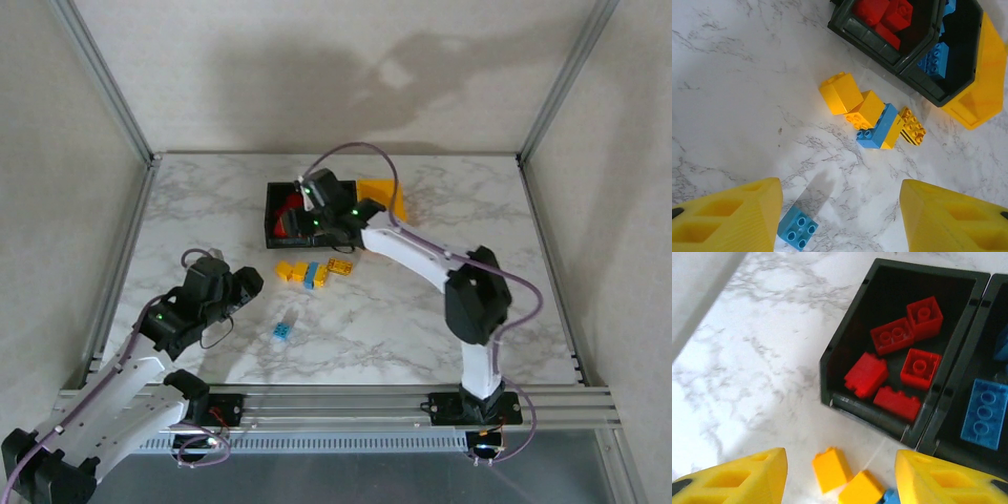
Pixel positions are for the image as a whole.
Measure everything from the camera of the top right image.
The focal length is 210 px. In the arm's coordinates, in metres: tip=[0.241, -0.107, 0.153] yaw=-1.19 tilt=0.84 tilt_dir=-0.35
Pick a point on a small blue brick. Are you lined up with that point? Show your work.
Small blue brick: at (798, 228)
Where the gripper would land, going straight down: (758, 160)
Error right in the picture ≈ 0.037 m
Error up in the picture ≈ -0.070 m
Picture right, in the arm's axes = (cos(yaw), sin(yaw)) = (cos(-1.19), sin(-1.19)) = (0.372, -0.928)
Picture up, in the arm's axes = (-sin(yaw), cos(yaw)) = (0.928, 0.372)
Move = error right · picture right + error up · picture up = 0.037 · (0.372, -0.928) + (-0.070) · (0.928, 0.372) = (-0.051, -0.060) m
Target = tip + move = (0.241, -0.107) + (-0.051, -0.060) = (0.190, -0.167) m
Distance to move = √((-0.051)² + (-0.060)²) = 0.079 m
Lined up (within 0.02 m)? 0.079 ≥ 0.02, so no
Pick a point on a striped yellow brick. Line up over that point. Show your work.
Striped yellow brick: at (912, 126)
Where the gripper would land, going straight down: (758, 160)
Error right in the picture ≈ 0.219 m
Error up in the picture ≈ 0.045 m
Picture right, in the arm's axes = (cos(yaw), sin(yaw)) = (cos(-1.19), sin(-1.19)) = (0.372, -0.928)
Picture up, in the arm's axes = (-sin(yaw), cos(yaw)) = (0.928, 0.372)
Move = error right · picture right + error up · picture up = 0.219 · (0.372, -0.928) + 0.045 · (0.928, 0.372) = (0.123, -0.186) m
Target = tip + move = (0.241, -0.107) + (0.123, -0.186) = (0.364, -0.293) m
Distance to move = √(0.123² + (-0.186)²) = 0.223 m
Lined up to begin with (within 0.02 m)? 0.223 ≥ 0.02, so no
